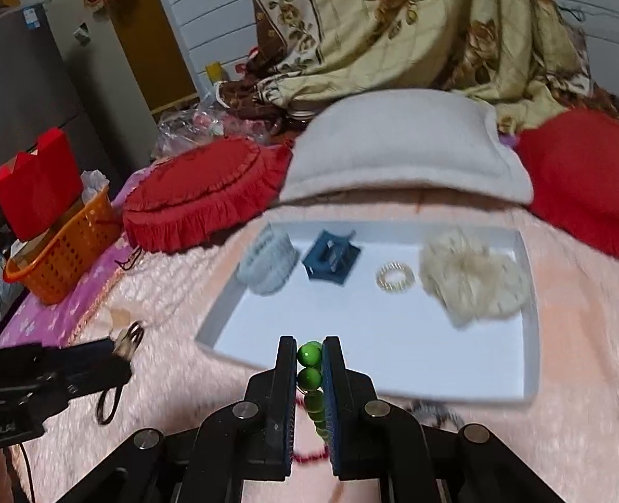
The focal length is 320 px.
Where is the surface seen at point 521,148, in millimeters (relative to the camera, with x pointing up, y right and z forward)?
(188, 379, 461)

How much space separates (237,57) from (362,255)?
1.105 meters

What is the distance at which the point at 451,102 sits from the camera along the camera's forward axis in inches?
18.47

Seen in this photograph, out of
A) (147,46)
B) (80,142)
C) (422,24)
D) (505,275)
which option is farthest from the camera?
(80,142)

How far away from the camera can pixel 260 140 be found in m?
0.909

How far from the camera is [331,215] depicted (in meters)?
0.483

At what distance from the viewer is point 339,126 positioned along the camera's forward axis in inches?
19.30

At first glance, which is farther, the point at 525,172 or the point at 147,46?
the point at 147,46

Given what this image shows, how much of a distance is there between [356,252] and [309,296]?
8.2 centimetres

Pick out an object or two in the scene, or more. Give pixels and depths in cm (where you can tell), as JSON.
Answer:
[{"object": "fluffy cream scrunchie", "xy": [473, 279], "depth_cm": 28.2}, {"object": "green bead bracelet", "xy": [310, 374]}, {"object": "pale blue scrunchie", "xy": [270, 263], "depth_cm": 38.0}, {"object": "small coiled hair tie", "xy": [395, 277]}, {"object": "white tray", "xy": [530, 328], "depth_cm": 24.2}]

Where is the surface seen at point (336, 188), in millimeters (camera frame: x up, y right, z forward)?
(93, 39, 464)

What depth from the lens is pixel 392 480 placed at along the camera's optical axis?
0.050m

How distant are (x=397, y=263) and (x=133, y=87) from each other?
159.0cm

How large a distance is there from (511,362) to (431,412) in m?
0.093

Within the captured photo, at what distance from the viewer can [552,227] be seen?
1.111 feet

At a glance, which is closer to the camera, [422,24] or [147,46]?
[422,24]

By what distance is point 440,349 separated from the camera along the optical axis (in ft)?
0.894

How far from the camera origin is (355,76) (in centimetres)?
81.0
